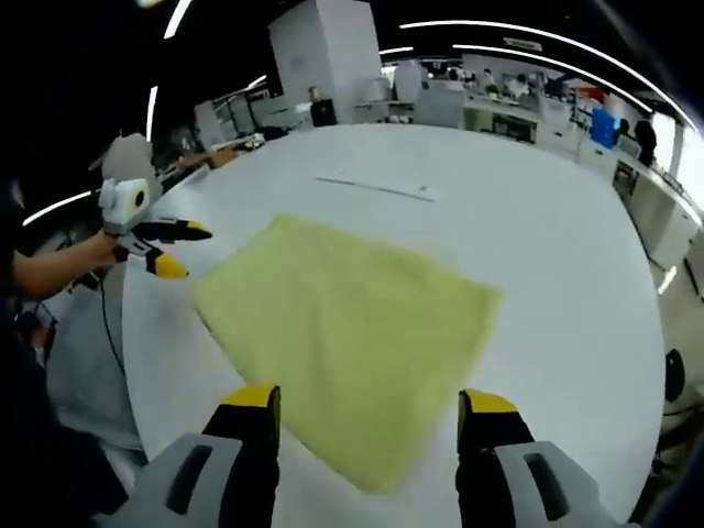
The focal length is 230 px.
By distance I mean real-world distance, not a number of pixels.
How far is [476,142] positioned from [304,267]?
0.679 m

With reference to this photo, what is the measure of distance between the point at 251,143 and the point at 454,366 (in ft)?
4.476

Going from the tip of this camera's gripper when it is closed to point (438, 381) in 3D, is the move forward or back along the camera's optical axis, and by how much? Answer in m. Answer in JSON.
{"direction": "forward", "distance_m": 0.040}

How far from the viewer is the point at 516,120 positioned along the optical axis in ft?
8.666

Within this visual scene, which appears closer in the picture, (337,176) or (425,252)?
(425,252)

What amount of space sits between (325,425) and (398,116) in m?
3.476

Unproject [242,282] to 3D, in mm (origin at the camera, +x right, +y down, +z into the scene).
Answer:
(-167, -2, 290)

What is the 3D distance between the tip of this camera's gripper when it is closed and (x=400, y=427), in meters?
0.061

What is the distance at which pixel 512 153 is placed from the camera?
50.7 centimetres

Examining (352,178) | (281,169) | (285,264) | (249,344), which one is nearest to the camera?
(249,344)

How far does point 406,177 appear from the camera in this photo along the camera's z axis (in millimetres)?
430

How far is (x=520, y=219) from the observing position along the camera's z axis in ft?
0.970

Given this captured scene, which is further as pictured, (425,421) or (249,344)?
(249,344)

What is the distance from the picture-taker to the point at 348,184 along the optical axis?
0.449 meters

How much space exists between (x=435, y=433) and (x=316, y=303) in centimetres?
17.1

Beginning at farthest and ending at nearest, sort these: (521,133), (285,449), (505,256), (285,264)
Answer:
(521,133) → (285,264) → (505,256) → (285,449)

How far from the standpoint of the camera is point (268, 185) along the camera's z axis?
54.2 cm

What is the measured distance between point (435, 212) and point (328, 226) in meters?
0.163

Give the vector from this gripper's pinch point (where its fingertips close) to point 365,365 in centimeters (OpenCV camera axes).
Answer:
(-1.0, 1.3, 6.0)

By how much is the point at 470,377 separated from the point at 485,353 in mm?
27

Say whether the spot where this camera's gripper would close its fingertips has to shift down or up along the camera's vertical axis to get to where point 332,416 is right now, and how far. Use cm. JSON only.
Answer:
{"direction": "down", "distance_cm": 5.2}

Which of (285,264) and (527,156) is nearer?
(285,264)

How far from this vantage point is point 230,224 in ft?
1.409

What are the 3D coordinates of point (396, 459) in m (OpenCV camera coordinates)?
(0.024, 0.129, 0.136)

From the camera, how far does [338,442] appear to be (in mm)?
151

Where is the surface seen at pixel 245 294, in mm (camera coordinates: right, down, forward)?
(-153, 14, 274)

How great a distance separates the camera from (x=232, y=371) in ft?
0.670
